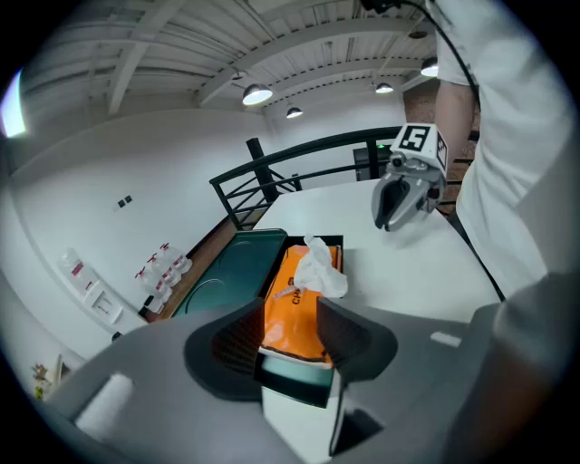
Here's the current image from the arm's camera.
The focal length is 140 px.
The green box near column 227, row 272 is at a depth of 22.8 centimeters.
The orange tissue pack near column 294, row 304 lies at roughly 14.6 centimeters from the camera.
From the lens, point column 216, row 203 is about 260.2 centimeters away.
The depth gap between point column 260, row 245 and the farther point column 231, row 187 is 253.6 centimeters.
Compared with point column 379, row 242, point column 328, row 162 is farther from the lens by 335.4 centimeters.
